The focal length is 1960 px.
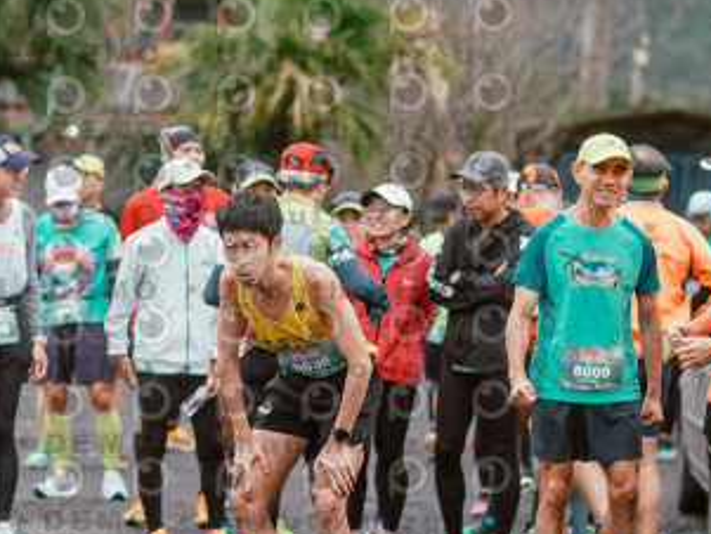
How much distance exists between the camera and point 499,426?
1008 centimetres

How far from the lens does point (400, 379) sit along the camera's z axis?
10.2 metres

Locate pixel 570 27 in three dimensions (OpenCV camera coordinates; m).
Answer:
(5.51, -6.16, 50.66)

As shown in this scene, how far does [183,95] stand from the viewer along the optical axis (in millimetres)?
32098

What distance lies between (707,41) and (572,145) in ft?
150

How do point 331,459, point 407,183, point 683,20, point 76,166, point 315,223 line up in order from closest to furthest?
point 331,459
point 315,223
point 76,166
point 407,183
point 683,20

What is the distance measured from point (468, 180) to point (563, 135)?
23549mm

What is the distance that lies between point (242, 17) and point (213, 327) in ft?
69.0

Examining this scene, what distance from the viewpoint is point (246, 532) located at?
7.62 metres

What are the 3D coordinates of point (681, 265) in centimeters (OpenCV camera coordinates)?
(161, -1, 976)

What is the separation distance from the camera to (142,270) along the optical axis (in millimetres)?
10502

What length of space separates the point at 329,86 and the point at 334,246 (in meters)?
22.5

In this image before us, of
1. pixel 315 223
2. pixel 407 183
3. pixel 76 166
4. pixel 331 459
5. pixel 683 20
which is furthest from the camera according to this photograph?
pixel 683 20

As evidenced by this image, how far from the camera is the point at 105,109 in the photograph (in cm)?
3632

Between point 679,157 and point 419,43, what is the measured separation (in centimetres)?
616

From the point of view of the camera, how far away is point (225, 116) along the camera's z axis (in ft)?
100

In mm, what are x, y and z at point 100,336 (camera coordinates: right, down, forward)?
(-1638, 448, 12509)

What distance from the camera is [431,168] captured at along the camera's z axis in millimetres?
36974

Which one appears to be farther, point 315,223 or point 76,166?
point 76,166

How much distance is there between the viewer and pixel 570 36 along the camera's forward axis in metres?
53.0

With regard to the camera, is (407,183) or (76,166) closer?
(76,166)

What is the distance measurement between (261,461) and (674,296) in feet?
9.72

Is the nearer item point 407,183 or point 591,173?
point 591,173
